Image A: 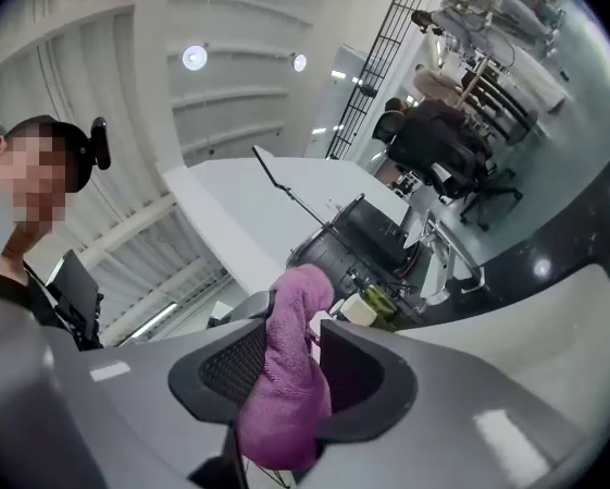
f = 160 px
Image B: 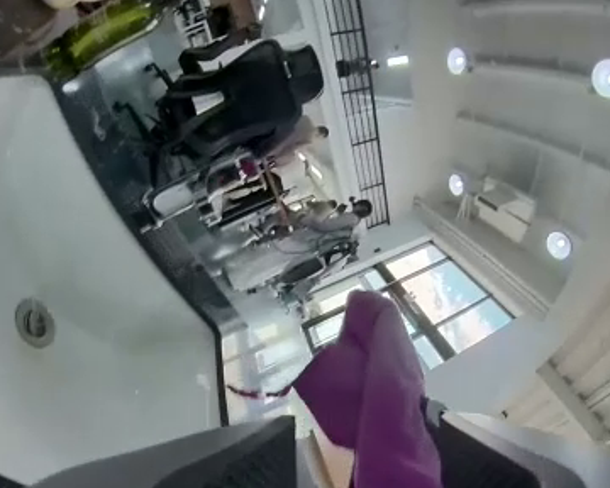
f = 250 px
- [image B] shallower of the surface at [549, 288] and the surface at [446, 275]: surface at [549, 288]
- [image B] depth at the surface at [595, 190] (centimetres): 257.4
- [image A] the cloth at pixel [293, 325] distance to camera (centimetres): 9.9
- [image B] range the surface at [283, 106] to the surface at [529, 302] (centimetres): 510.1
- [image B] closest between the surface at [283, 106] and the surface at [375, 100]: surface at [283, 106]
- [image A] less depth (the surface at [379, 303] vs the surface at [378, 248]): surface at [379, 303]
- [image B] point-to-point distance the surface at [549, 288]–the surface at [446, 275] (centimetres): 225.2
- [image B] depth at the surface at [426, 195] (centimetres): 650.0
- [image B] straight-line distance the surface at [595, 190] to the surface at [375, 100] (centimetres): 457.1
